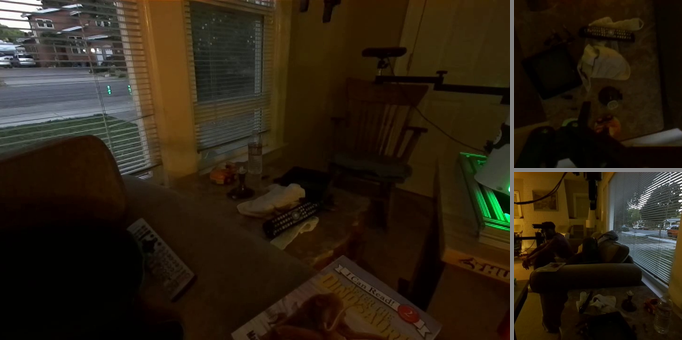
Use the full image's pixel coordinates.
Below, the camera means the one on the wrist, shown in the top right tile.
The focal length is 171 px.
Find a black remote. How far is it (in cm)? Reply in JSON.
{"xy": [607, 33], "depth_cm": 61.3}
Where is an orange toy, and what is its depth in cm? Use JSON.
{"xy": [611, 125], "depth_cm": 74.6}
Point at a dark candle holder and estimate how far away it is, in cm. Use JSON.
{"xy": [607, 94], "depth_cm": 74.4}
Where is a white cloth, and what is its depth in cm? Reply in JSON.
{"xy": [609, 63], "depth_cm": 65.2}
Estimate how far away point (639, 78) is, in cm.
74.7
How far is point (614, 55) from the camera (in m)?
0.636
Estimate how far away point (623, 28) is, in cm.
63.0
